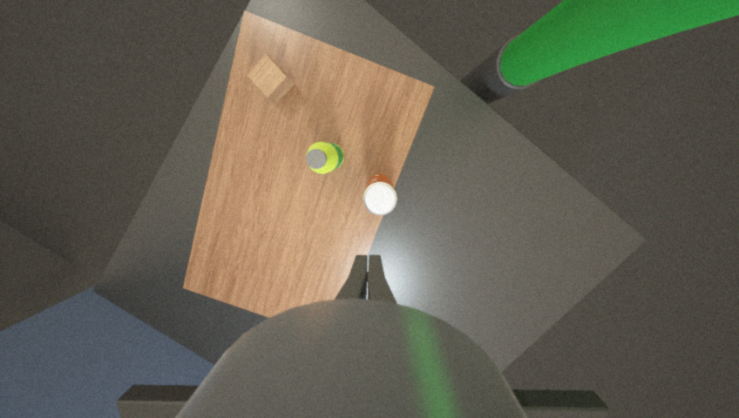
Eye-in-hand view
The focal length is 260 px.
the block at <270, 78> camera range - 44.9 cm
farthest of the surface at <653, 71> and the bottle at <324, 157> - The surface at <653, 71>
estimated 3D distance, the bottle at <324, 157> to the block at <270, 78> - 18.9 cm
